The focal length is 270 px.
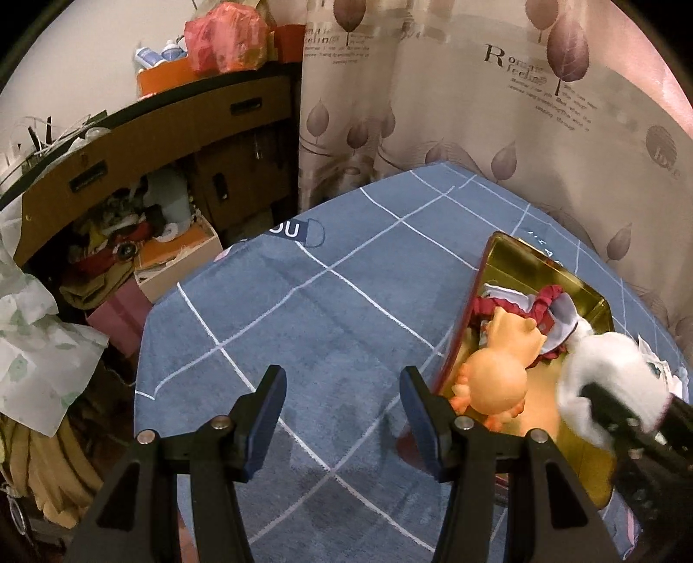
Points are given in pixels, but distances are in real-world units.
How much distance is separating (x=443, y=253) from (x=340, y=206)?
134mm

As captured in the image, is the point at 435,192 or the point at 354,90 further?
the point at 354,90

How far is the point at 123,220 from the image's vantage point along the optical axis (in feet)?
1.924

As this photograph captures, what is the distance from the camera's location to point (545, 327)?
0.180 meters

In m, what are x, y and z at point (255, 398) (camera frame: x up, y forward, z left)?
(-0.036, 0.089, 0.032)

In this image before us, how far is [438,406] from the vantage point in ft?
0.275

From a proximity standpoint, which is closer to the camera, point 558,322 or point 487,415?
point 487,415

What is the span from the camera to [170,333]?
7.58 inches

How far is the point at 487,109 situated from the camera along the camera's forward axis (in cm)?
34.7

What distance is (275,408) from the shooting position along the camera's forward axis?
0.096 metres

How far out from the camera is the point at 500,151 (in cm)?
38.6

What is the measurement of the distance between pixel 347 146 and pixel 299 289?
53.9cm

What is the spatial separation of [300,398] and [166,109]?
24.52 inches

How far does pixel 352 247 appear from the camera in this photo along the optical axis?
10.89 inches

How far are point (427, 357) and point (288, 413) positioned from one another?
114 mm

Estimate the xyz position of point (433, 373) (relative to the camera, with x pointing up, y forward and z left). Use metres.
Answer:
(-0.058, 0.192, -0.071)

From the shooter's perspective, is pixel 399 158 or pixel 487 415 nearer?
pixel 487 415

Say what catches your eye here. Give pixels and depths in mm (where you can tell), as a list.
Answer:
- glove [607,368]
- toy [503,377]: 142 mm
- cluttered cabinet [130,143]
- tray [520,256]: 240 mm
